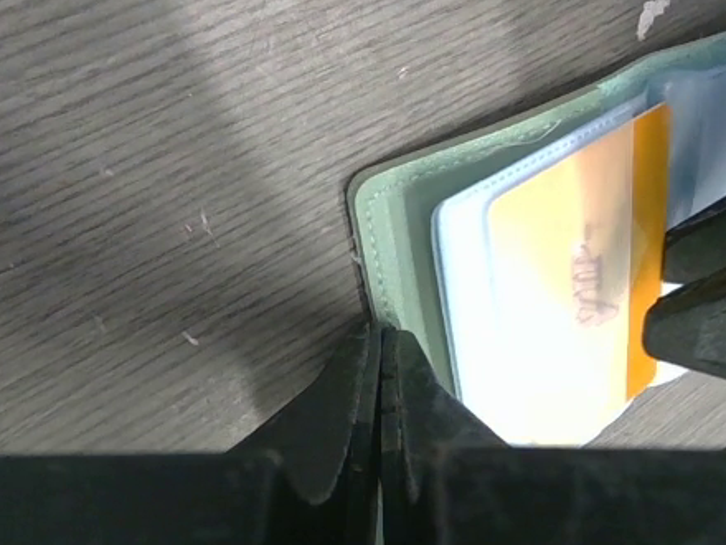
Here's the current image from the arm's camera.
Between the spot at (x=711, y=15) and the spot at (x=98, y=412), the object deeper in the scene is the spot at (x=711, y=15).
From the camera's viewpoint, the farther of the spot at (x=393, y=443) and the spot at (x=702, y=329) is the spot at (x=702, y=329).
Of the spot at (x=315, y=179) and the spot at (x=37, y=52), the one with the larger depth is the spot at (x=315, y=179).
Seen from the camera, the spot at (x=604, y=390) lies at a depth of 191 millimeters.
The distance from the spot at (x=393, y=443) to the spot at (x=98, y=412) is 64 millimeters.
